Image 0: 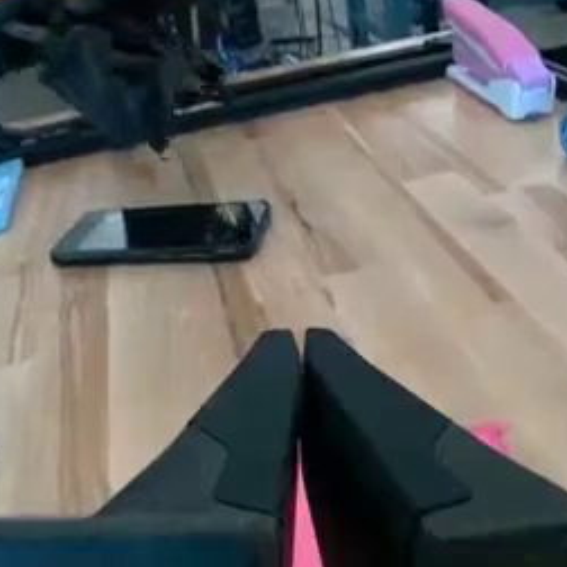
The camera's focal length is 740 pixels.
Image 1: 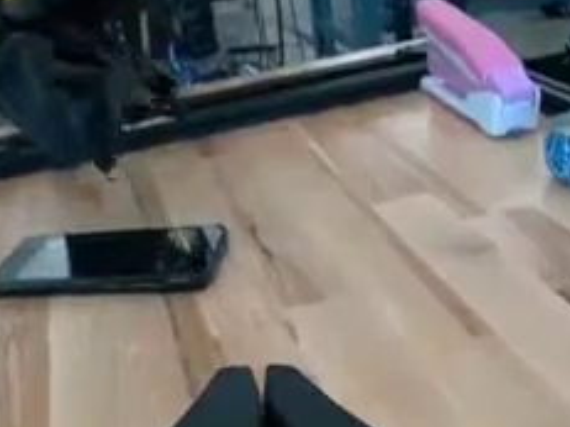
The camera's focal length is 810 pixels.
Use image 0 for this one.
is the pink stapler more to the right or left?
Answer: right
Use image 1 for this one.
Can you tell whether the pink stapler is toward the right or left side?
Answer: right
